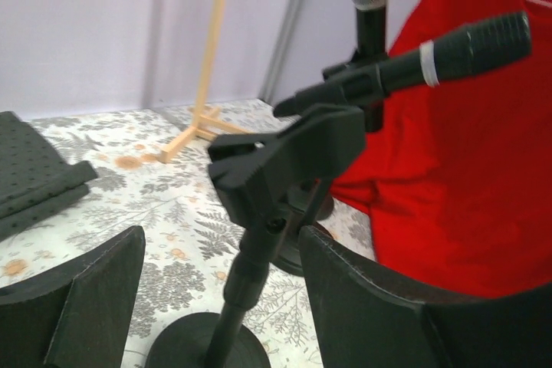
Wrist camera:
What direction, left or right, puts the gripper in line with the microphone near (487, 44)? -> Right
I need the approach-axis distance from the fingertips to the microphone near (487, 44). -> 17.1 centimeters
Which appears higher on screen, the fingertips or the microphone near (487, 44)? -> The microphone near (487, 44)
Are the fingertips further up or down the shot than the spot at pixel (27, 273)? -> Up
